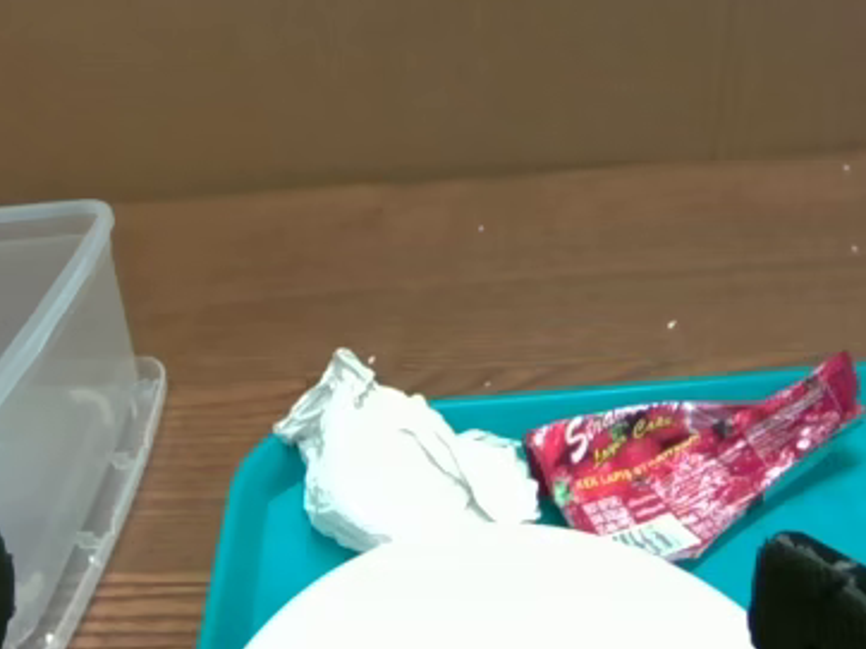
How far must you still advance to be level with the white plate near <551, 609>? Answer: 11.2 cm.
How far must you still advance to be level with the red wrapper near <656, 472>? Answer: 16.9 cm.
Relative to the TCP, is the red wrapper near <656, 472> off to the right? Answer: Yes.
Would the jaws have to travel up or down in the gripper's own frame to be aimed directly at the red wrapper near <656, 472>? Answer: Down.
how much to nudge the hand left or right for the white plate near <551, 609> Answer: 5.5 cm to the right.
